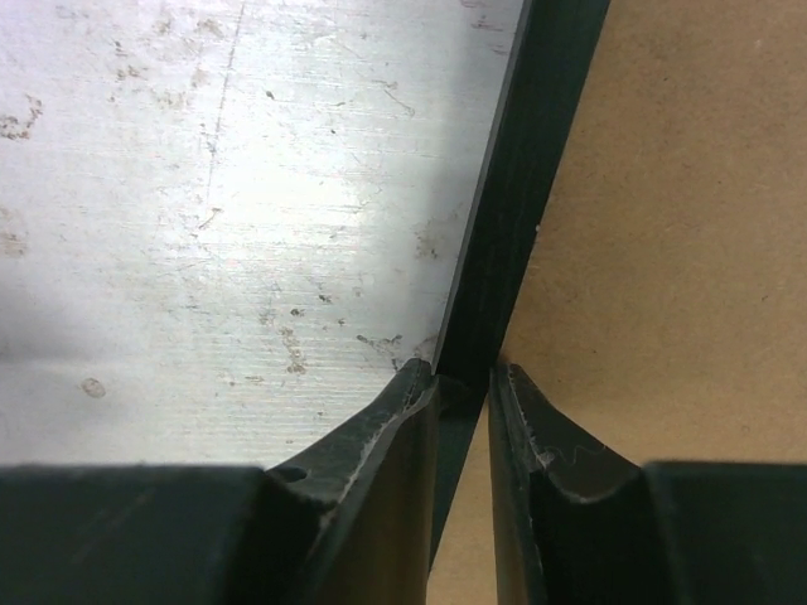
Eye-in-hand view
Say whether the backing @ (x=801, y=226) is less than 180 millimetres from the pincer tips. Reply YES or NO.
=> YES
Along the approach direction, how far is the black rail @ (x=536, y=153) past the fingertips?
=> The black rail @ (x=536, y=153) is 19 millimetres ahead.
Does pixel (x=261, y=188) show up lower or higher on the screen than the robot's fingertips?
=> In the photo, pixel (x=261, y=188) appears higher than the robot's fingertips.
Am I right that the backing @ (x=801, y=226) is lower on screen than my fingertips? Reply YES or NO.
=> NO.
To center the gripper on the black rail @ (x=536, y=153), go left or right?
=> My answer: right.
